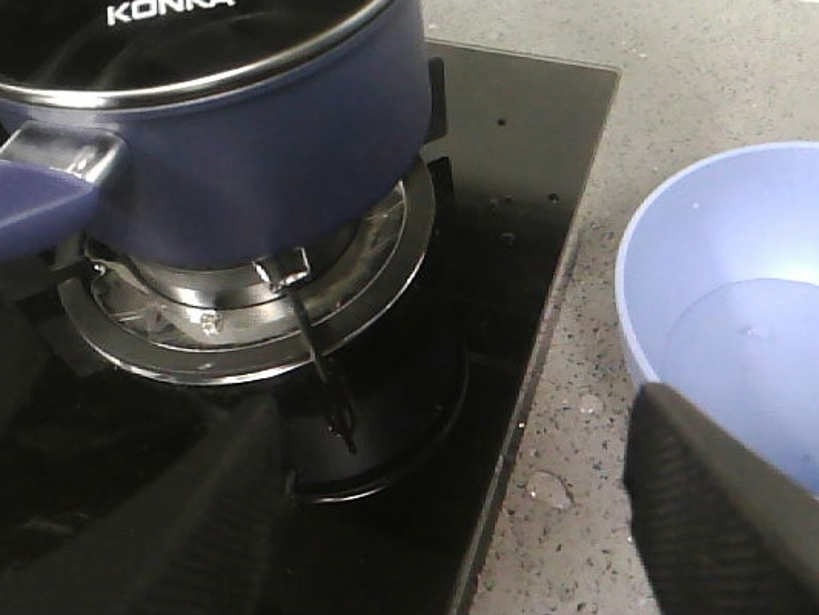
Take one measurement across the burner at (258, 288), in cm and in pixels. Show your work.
True size ≈ 15.1 cm
Edge pixels: (81, 330), (425, 250)
Size in pixels = √((425 − 81)² + (330 − 250)²) = 353 px
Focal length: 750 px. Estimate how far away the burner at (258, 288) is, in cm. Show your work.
Depth = focal length × true size ÷ size in pixels = 750 × 15.1 ÷ 353 = 32.1 cm
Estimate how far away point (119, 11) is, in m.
0.22
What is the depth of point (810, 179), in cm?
29.1
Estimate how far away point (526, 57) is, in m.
0.45
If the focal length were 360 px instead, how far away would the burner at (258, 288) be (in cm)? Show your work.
Depth = focal length × true size ÷ size in pixels = 360 × 15.1 ÷ 353 = 15.4 cm
